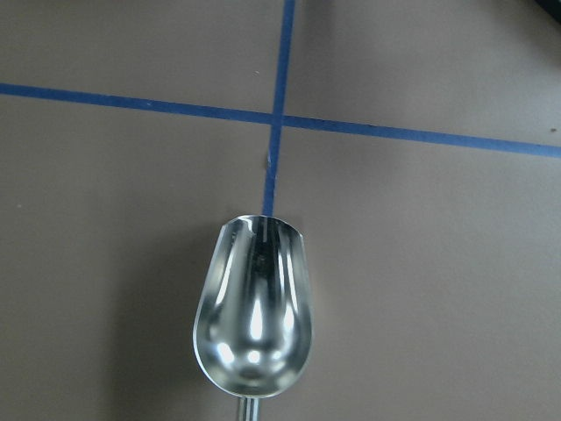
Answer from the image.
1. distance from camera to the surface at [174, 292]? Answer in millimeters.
374 millimeters
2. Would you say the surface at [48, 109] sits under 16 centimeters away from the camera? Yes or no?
no
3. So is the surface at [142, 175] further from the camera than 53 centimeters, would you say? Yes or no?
no
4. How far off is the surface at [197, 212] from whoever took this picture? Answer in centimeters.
37.5 centimeters
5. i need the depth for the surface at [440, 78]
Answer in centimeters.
38.4 centimeters
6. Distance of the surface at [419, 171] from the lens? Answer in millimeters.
382 millimeters
